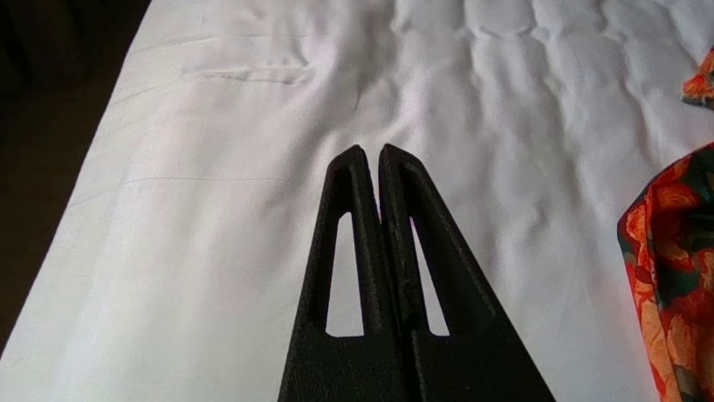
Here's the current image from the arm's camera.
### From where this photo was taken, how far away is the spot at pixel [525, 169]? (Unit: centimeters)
about 39.6 centimetres

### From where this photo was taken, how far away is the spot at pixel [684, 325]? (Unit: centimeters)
about 30.8 centimetres

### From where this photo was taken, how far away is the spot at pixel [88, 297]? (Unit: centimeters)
about 31.2 centimetres

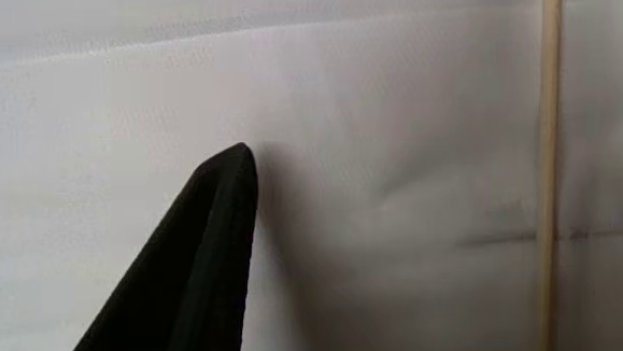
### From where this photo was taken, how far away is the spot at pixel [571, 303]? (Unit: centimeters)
about 14.9 centimetres

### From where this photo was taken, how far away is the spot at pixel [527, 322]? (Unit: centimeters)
about 14.6 centimetres

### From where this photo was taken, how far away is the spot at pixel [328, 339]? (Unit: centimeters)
about 13.6 centimetres

